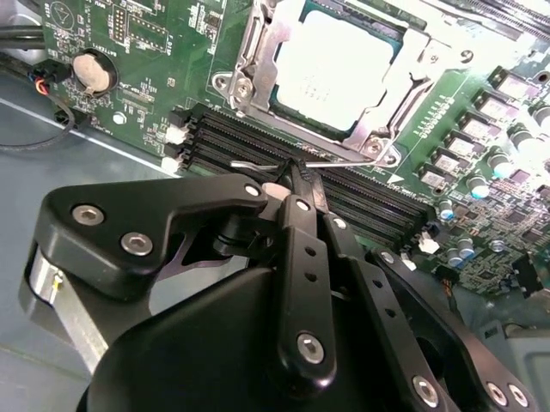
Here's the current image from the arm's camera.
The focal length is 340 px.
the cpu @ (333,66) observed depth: 14.6 cm.
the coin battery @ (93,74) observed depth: 17.8 cm.
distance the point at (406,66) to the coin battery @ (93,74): 15.6 cm.
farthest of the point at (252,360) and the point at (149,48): The point at (149,48).
